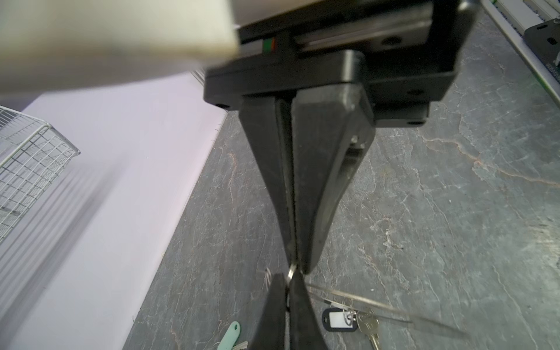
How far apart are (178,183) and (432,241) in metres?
0.612

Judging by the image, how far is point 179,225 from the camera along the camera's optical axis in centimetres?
53.0

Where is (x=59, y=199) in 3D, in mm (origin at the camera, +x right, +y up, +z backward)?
(-448, -51, -393)

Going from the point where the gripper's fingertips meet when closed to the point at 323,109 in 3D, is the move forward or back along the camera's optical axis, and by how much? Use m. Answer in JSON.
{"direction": "back", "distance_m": 0.036}

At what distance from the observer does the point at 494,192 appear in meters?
0.226

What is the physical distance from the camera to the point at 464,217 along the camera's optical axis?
8.99 inches

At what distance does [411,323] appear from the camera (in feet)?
0.677

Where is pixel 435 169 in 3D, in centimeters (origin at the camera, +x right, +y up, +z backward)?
(21.1, 0.5, -27.2)

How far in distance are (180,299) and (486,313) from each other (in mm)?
459

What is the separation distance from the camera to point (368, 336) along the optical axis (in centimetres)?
21.9

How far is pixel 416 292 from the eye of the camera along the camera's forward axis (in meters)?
0.217

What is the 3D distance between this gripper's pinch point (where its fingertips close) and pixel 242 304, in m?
0.275

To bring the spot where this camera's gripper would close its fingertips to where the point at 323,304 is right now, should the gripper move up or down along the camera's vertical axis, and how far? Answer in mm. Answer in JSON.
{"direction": "down", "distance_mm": 112}

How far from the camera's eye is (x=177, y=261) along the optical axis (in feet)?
1.498

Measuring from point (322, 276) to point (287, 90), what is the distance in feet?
0.889

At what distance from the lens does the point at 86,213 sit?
1.387ft

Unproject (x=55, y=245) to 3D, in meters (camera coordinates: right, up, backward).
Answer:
(-0.443, -0.133, -0.382)

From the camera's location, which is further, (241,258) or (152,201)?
(152,201)

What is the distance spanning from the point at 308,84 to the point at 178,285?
1.602 ft

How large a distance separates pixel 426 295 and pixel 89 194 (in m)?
0.625

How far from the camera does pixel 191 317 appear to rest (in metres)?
0.356

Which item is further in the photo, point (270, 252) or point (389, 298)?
point (270, 252)

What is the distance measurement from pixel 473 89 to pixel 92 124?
2.451 feet

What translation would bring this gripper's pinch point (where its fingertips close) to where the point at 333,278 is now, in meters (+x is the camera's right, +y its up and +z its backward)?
(0.069, -0.085, -0.172)

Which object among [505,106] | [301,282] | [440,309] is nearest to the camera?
[301,282]

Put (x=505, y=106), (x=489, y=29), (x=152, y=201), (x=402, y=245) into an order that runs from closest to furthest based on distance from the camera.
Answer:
(x=402, y=245) → (x=505, y=106) → (x=489, y=29) → (x=152, y=201)

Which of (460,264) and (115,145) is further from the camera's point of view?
(115,145)
